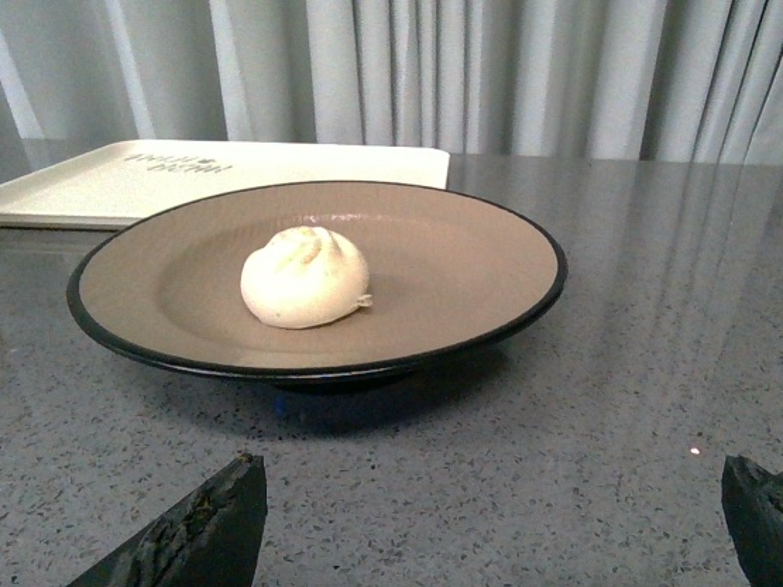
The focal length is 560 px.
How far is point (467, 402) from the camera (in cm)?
24.3
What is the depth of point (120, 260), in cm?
25.2
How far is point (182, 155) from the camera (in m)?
0.639
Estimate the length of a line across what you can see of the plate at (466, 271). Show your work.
True span ~ 20.1 cm
Opposite edges: (69, 283), (563, 283)
Span in the image = 563 - 69 = 494 px
